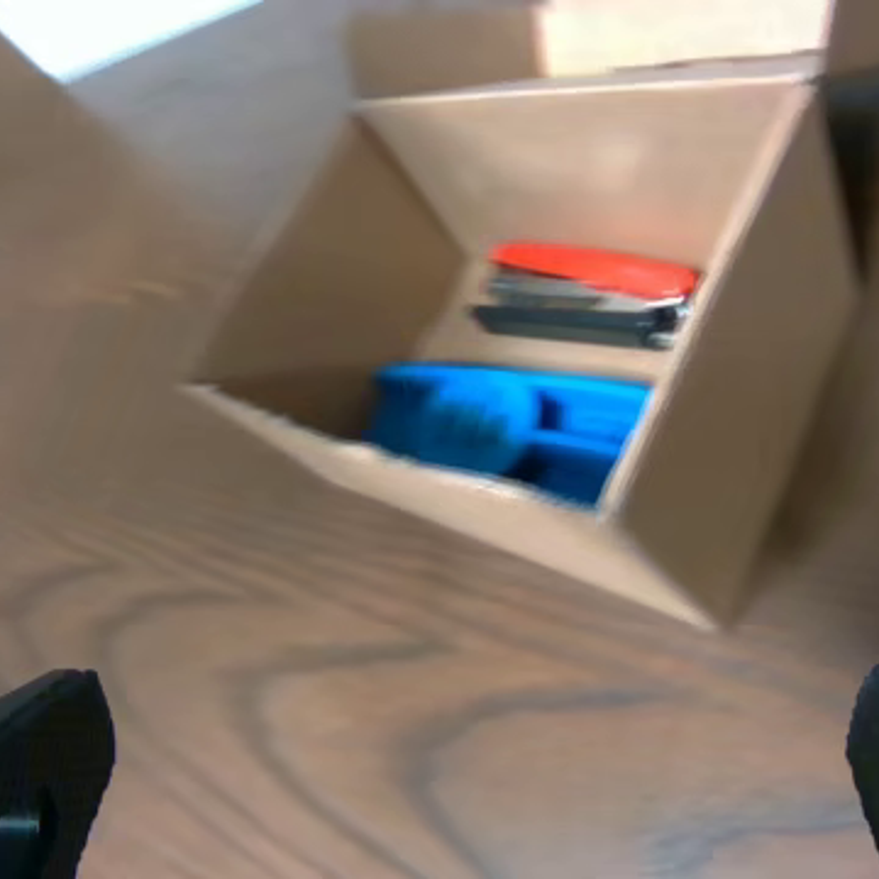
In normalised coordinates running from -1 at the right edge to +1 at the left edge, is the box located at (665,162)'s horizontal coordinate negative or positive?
negative

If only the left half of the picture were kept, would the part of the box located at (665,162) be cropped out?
yes

